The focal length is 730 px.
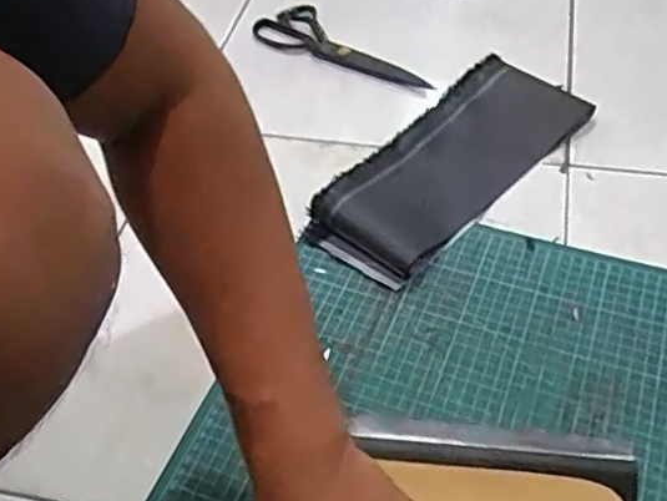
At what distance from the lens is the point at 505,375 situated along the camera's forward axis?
0.56 meters

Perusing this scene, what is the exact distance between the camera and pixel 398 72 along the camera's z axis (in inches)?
32.20

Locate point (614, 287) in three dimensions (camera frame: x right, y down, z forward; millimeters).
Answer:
(233, 31, 606)

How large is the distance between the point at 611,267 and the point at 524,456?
0.709 feet

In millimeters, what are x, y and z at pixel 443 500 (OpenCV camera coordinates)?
(70, 160, 470)

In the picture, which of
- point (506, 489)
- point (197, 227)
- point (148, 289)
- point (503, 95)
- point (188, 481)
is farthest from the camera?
point (503, 95)

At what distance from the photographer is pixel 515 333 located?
1.912ft

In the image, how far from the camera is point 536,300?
1.968ft

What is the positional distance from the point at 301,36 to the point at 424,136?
252mm

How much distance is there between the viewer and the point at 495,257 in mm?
634

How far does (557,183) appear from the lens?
687 mm

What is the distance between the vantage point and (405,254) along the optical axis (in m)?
0.63

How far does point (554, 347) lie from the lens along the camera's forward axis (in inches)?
22.55

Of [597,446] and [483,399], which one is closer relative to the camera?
[597,446]

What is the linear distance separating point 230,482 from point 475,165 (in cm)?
37.6

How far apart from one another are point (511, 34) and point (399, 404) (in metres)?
0.64

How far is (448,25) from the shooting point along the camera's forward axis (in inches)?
42.08

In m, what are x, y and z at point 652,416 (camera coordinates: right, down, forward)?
(0.230, 0.120, 0.526)

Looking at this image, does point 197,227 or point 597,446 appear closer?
point 197,227

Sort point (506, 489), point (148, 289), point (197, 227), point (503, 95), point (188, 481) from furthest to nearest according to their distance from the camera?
point (503, 95), point (148, 289), point (188, 481), point (506, 489), point (197, 227)

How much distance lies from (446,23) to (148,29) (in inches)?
30.66

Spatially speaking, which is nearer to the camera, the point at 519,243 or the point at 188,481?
the point at 188,481

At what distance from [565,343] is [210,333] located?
314 millimetres
